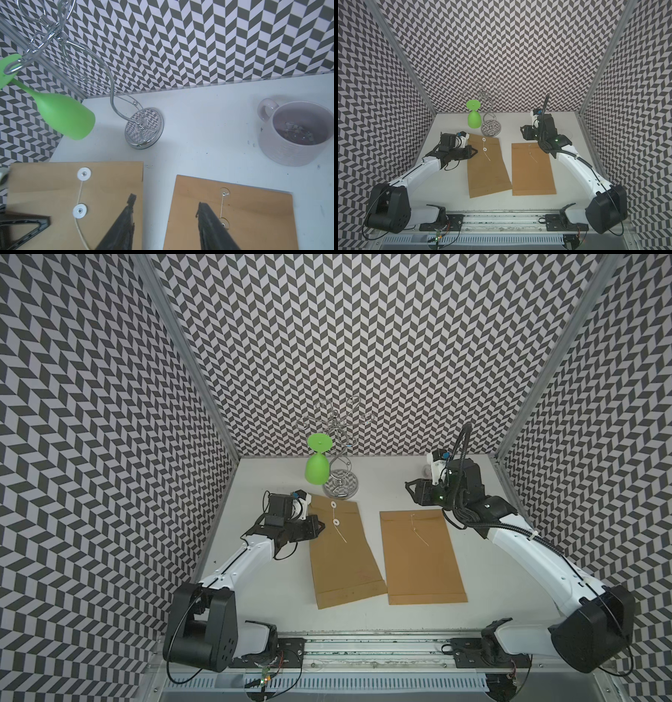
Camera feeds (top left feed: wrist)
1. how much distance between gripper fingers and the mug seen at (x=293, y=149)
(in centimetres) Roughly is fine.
Distance is 28 centimetres.
